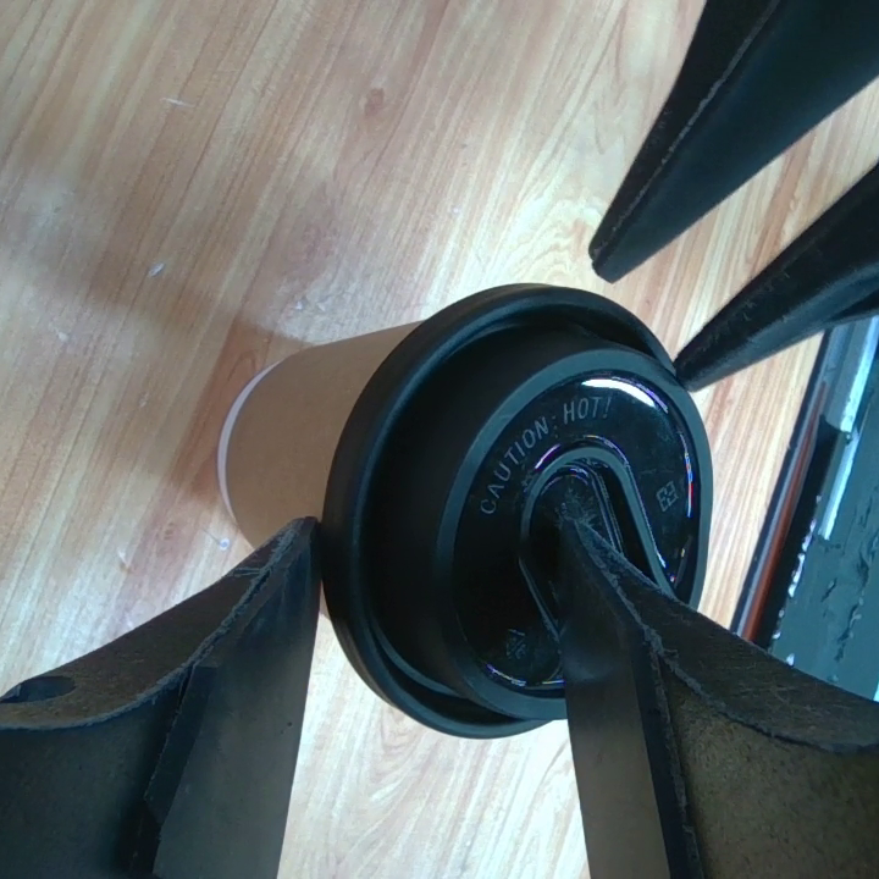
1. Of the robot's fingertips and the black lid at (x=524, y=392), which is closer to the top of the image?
the black lid at (x=524, y=392)
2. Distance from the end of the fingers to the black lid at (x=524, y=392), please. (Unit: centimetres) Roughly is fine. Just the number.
4
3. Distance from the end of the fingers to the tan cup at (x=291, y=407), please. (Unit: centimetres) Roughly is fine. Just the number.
5
